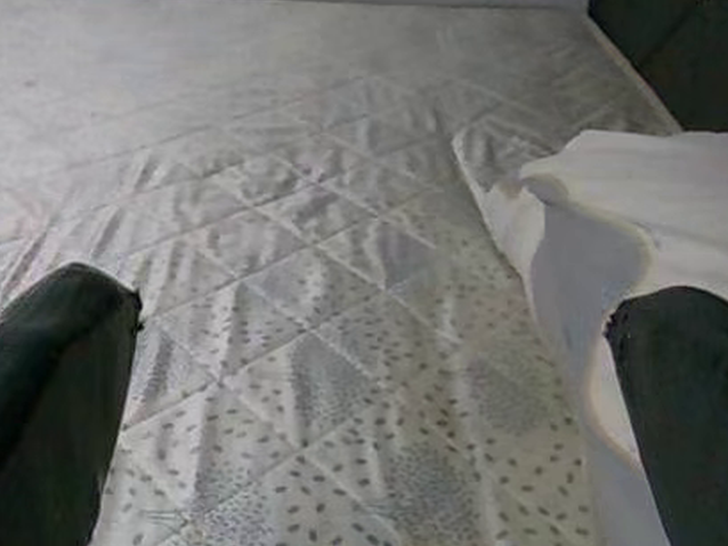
Give an estimate of the distance between point column 241, row 402 and point column 310, row 537. (Unit: millimetres) -> 129 millimetres
Let me know the depth of point column 237, row 136. (Unit: millimetres) -> 915 millimetres
Please compare point column 310, row 537 and point column 241, row 402 and say which is nearer to the camera. -> point column 310, row 537
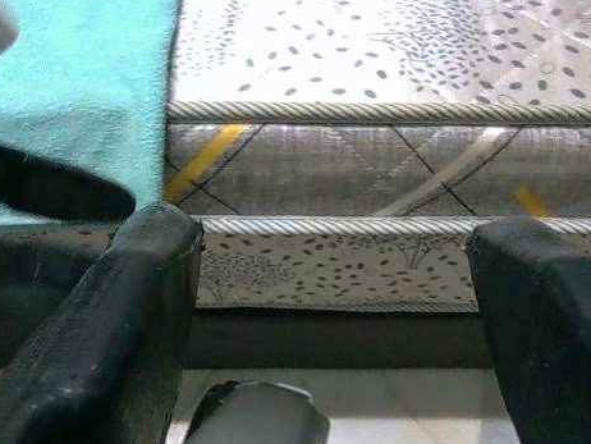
Give an estimate of the distance between point column 40, row 92 and point column 578, row 220. (Unit: millimetres) -> 317 millimetres
Let me know the depth of point column 214, row 198. (Unit: millimetres) -> 306 millimetres
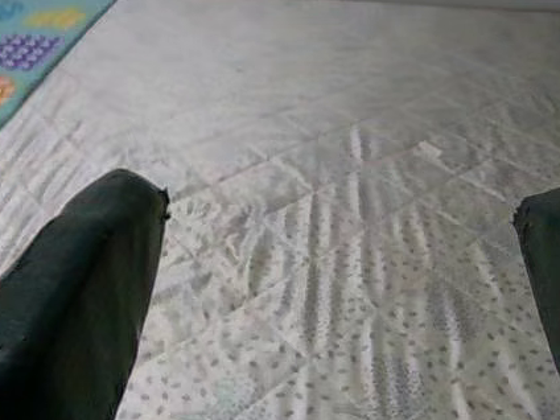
Give an estimate of the distance between point column 285, row 351 and point column 366, row 204. (Unit: millimetres) -> 249 millimetres
Let me know the depth of point column 366, row 204. (Unit: millimetres) -> 701 millimetres
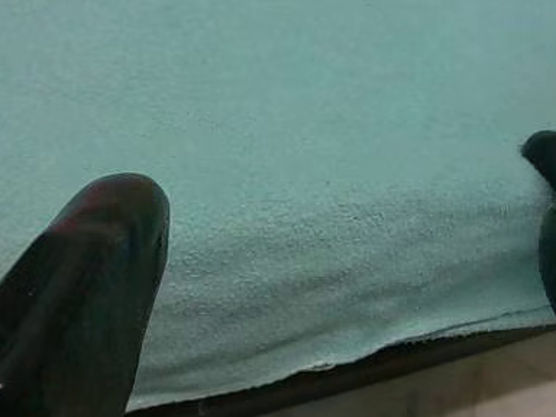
Give an estimate of the distance between point column 385, row 339 and point column 517, row 254. (Unit: millimetres) -> 71 millimetres
Let me know the depth of point column 464, row 283. (Unit: millimetres) -> 261 millimetres
